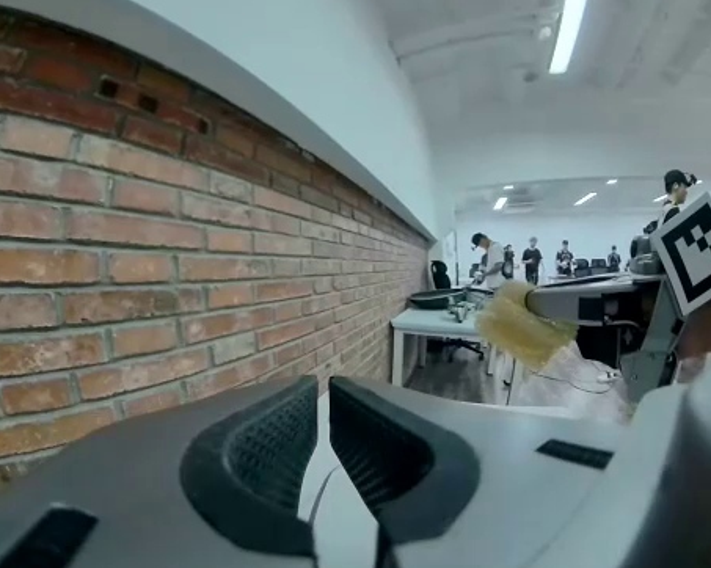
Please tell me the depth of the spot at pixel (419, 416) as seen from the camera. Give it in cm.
approximately 7.8 cm
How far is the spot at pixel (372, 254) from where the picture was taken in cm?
approximately 122.1 cm
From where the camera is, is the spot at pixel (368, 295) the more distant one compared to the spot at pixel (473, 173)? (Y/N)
N
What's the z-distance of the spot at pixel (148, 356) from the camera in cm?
approximately 29.4 cm
